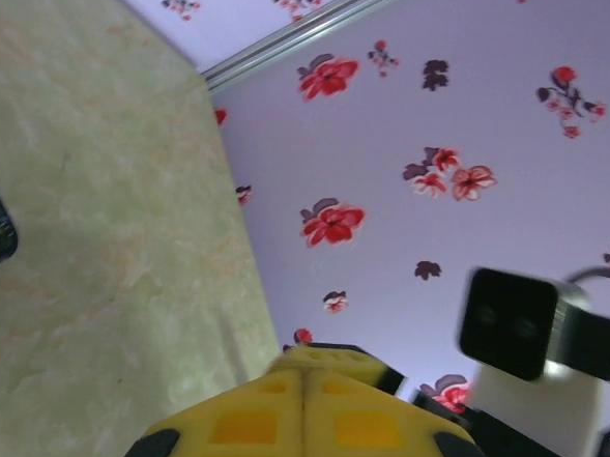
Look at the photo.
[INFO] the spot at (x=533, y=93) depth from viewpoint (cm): 65.4
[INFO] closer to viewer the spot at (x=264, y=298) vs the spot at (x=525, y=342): spot at (x=525, y=342)
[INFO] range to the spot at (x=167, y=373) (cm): 39.4
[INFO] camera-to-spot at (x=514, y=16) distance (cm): 67.4
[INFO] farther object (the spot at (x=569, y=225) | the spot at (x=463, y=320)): spot at (x=569, y=225)
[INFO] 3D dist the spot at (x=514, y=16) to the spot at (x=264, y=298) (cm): 62.2
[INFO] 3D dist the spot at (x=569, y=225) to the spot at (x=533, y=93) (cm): 21.6
